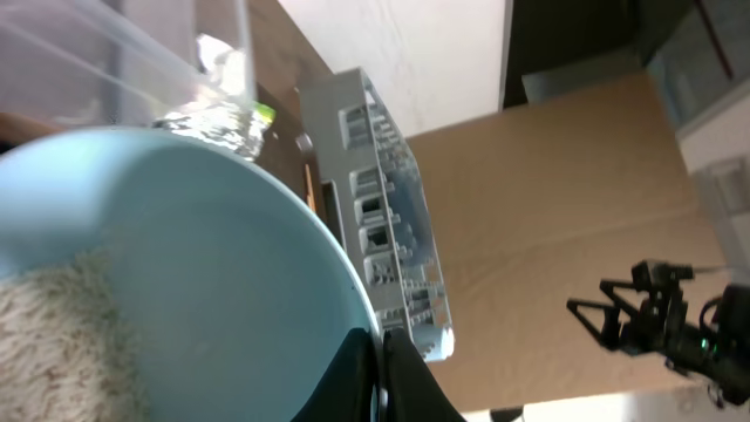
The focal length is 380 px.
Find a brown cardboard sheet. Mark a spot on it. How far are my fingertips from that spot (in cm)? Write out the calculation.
Where the fingertips would meet: pixel (373, 346), depth: about 9.5 cm
Brown cardboard sheet: pixel (558, 188), depth: about 106.9 cm
Forward = object depth - fingertip depth = 106.9 - 9.5 = 97.4 cm
Right of the fingertips: about 51.0 cm
Down from the fingertips: about -10.1 cm
Total distance = sqrt(forward^2 + right^2 + down^2) = sqrt(97.4^2 + 51.0^2 + (-10.1)^2) = 110.4 cm
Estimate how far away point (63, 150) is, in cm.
9.8
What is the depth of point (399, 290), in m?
0.483
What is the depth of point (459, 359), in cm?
107.1
